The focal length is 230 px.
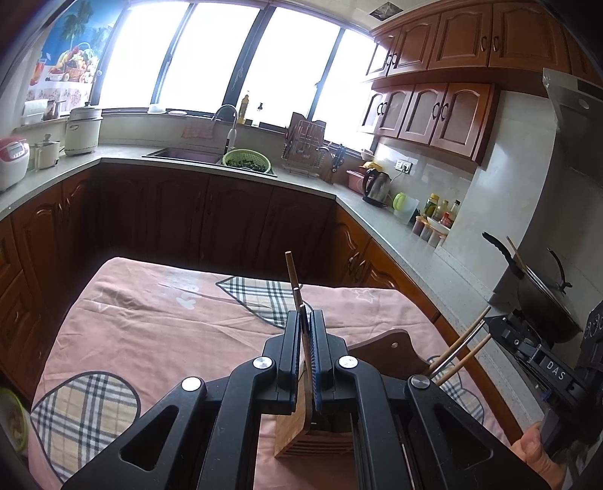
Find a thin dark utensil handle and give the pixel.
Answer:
(305, 350)

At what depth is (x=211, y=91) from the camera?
137.7cm

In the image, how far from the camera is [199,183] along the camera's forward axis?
1091mm

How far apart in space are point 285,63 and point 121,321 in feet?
6.222

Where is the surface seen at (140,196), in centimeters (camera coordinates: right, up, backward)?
(-83.4, 28.9, -103.0)

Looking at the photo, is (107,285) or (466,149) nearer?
(107,285)

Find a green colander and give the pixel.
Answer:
(247,156)

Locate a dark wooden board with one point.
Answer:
(387, 350)

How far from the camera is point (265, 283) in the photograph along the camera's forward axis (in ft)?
1.606

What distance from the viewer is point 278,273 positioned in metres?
1.457

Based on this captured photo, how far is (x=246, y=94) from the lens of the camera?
1.396 metres

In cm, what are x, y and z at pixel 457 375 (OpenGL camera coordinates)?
(32.3, -25.2, -36.6)

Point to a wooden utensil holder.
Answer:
(297, 433)

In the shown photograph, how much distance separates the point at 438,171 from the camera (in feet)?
4.062

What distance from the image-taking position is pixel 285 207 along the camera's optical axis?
126.3cm

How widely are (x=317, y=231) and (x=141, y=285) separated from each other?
1103mm

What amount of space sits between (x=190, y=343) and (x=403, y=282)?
2.124 ft

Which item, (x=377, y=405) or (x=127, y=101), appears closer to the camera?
(x=377, y=405)

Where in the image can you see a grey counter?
[395, 233]

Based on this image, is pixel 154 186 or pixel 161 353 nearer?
pixel 161 353

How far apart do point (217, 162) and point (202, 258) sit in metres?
0.618

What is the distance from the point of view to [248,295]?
439mm

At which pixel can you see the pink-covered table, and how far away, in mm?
[158, 323], 313 mm
